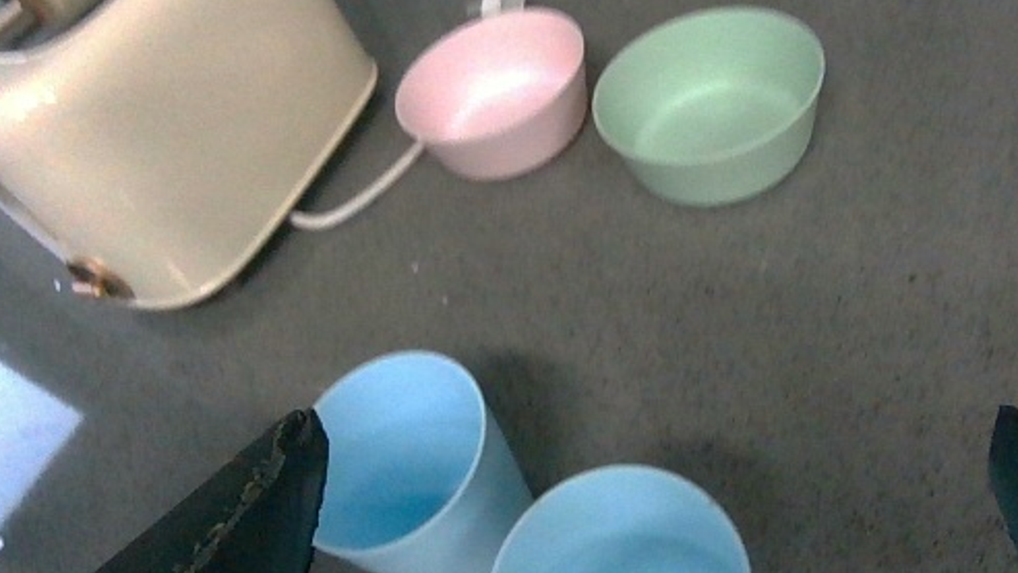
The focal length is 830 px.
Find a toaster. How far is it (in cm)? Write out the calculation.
Pixel: (150, 137)
Edge pixels: (78, 20), (249, 259)
Size in pixels = √((249 − 78)² + (259 − 20)²) = 294 px
Real size ≈ 15.3 cm
Depth = focal length × real size ÷ size in pixels = 830 × 15.3 ÷ 294 = 43.2 cm
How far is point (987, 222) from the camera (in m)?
0.36
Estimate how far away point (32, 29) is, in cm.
45.1
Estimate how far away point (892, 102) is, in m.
0.43
